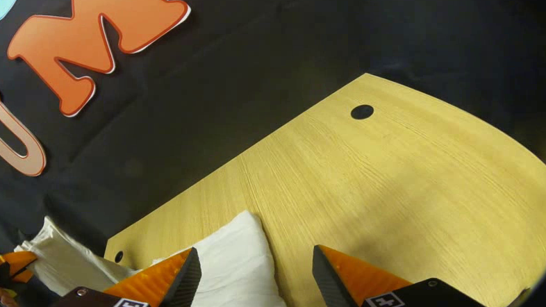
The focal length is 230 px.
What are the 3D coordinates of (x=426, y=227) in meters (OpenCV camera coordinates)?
(0.205, 0.107, 0.225)

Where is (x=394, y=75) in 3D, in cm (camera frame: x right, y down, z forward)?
(37.0, -26.1, 55.5)

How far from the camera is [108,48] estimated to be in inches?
11.17

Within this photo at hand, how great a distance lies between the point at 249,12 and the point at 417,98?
0.402 m

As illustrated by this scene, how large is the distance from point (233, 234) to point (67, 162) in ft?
1.664

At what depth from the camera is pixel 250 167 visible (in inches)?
21.18

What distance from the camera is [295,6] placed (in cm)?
36.9

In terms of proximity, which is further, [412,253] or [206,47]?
[206,47]

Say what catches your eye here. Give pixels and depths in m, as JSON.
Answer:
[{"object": "table", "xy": [394, 178], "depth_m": 0.314}]

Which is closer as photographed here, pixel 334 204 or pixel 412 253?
pixel 412 253

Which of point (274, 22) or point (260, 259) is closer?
point (260, 259)

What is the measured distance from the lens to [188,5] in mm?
297

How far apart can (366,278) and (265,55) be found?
1.498 ft

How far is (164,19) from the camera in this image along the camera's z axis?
29.6cm

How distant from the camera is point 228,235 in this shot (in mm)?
369

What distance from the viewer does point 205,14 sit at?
321 mm

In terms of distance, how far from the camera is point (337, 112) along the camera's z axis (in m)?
0.512

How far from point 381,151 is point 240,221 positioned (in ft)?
0.956
